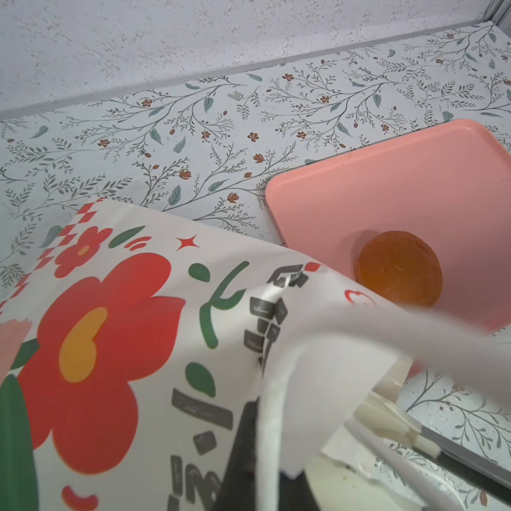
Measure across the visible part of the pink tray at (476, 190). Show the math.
Real span ≈ 26.3 cm
Opposite edges: (404, 135), (461, 319)
Span in pixels = √((461 - 404)² + (319 - 135)²) = 193 px
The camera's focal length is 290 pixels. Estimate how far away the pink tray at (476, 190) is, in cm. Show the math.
Distance = focal length × real span / span in pixels = 290 × 26.3 / 193 = 39.5 cm
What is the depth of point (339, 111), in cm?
46.7
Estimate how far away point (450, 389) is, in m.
0.302
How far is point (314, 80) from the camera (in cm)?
49.5
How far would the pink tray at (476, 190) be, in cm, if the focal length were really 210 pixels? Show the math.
Distance = focal length × real span / span in pixels = 210 × 26.3 / 193 = 28.6 cm
